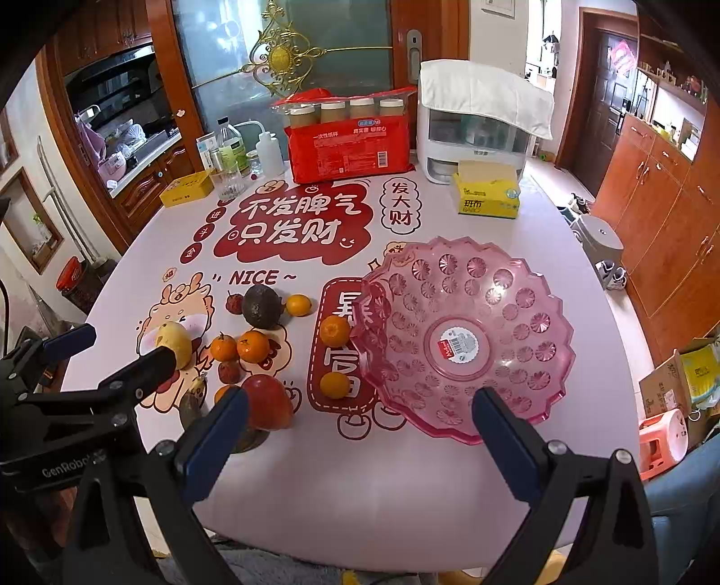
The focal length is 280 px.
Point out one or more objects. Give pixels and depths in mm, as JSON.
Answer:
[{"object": "apple", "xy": [268, 403], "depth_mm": 264}, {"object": "empty pink plastic fruit bowl", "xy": [459, 338], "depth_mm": 351}]

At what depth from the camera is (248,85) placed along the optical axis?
540 mm

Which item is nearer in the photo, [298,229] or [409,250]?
[409,250]

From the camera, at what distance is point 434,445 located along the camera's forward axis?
0.280 m

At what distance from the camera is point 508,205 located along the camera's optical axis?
469 millimetres

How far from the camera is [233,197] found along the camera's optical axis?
2.035 feet

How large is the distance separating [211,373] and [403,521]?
12.50 inches

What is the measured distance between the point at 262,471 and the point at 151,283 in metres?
0.463

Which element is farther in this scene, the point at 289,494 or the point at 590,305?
the point at 590,305

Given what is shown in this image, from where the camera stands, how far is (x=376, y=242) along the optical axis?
0.473 m

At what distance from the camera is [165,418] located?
0.306 m

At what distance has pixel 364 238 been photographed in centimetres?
48.0

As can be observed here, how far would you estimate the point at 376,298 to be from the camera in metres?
0.336

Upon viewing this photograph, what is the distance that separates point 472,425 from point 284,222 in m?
0.490

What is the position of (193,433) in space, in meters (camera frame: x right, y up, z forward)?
(-0.058, -0.043, 0.075)

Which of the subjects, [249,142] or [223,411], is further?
[249,142]

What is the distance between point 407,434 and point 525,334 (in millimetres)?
201

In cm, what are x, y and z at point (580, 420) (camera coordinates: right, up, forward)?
(30.2, -15.3, 26.4)
